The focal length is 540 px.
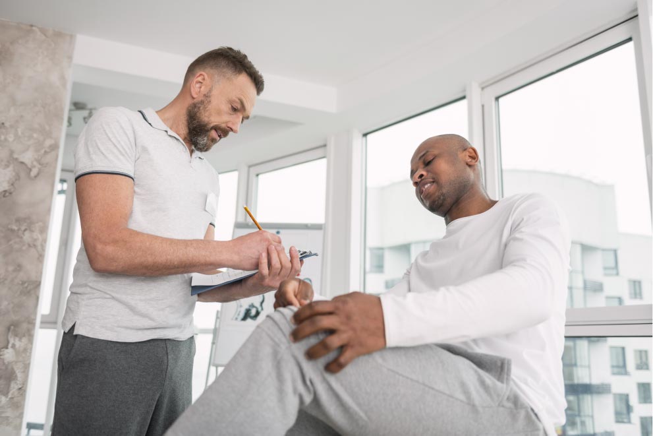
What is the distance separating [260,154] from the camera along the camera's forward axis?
16.6ft

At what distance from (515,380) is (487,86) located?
2856 mm

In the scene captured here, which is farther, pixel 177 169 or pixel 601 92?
pixel 601 92

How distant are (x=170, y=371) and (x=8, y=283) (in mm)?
2101

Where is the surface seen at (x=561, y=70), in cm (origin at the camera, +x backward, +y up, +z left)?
(-311, 84, -134)

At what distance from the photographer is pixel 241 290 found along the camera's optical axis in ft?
5.27

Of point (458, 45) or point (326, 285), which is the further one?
point (326, 285)

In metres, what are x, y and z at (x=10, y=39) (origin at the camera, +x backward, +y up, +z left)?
(-3.33, 1.09, 1.93)

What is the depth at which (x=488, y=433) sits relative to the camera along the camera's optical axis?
0.88 m

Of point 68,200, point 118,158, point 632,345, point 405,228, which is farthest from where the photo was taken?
point 68,200

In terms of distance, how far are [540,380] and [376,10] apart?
8.60 feet

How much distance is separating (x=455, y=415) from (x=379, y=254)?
3368 millimetres

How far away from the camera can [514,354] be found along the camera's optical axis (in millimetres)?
1063

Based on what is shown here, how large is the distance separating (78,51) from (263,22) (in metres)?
1.22

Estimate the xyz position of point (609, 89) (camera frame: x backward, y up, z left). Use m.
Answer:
(-2.86, 0.67, -1.49)

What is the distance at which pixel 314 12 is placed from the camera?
3.22 m

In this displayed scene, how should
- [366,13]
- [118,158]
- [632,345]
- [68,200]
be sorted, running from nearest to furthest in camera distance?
1. [118,158]
2. [632,345]
3. [366,13]
4. [68,200]

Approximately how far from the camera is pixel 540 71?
3.19 m

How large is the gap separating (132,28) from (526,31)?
236cm

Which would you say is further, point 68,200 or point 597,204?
point 68,200

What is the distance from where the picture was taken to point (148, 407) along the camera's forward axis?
1.37m

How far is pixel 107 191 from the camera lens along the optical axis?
1310 mm

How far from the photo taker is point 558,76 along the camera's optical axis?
123 inches
